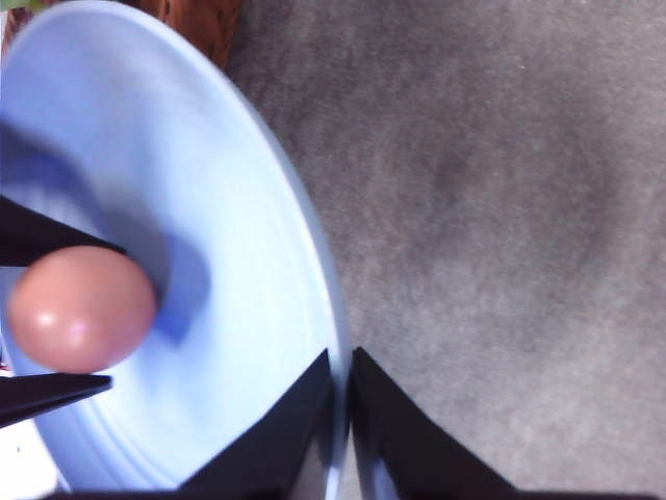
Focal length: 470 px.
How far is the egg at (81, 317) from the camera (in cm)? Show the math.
Physical span: about 4.3 cm
Edges: (81, 246), (81, 372)
Apparent span = 372 - 246 = 126 px
Distance from the camera = focal length * physical span / apparent span = 470 * 4.3 / 126 = 16.0 cm
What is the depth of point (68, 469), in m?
0.19
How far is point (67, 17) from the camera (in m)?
0.14
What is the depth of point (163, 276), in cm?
18.2
